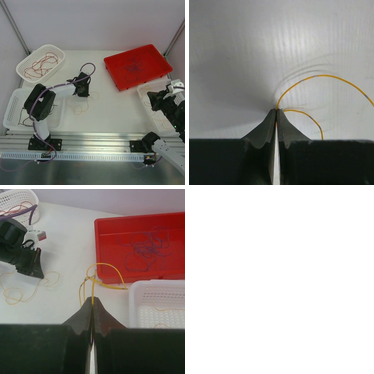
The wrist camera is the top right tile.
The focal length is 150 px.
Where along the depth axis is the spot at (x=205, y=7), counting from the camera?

4 inches.

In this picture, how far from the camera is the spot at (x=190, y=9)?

4 inches.

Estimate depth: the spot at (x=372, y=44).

6 inches.

